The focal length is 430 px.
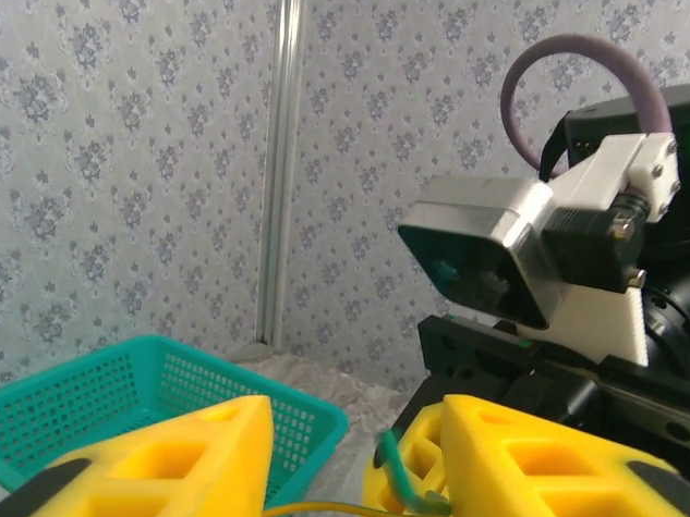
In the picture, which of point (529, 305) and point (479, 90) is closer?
point (529, 305)

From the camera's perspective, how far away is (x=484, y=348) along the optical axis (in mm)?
155

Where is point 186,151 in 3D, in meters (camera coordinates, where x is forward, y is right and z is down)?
(0.651, -0.240, -0.162)

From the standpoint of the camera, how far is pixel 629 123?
15.4 cm

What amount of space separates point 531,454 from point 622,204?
72 mm

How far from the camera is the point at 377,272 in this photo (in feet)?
2.649

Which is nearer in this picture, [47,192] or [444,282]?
[444,282]

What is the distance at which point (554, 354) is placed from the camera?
0.147 m

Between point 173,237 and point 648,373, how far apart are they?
64.9cm

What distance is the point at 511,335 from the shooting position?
0.524 feet

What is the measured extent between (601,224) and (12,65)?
54.6 cm

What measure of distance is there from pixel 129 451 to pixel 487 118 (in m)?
0.708

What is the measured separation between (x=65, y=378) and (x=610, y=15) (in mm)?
866

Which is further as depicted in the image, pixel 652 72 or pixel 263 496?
pixel 652 72

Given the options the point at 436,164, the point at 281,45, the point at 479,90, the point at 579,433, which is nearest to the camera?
the point at 579,433

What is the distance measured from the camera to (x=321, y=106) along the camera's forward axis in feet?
2.613

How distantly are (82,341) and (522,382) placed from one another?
586mm

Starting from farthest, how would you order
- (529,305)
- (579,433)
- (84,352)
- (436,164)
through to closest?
(436,164) → (84,352) → (529,305) → (579,433)

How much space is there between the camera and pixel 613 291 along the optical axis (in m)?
0.112

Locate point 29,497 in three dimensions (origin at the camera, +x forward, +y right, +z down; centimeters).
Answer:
(5.6, -4.1, 3.1)

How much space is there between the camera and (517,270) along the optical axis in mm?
109

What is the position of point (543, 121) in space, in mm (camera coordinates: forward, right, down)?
(642, 301, -208)

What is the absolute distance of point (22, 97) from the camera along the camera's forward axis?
44.2 cm
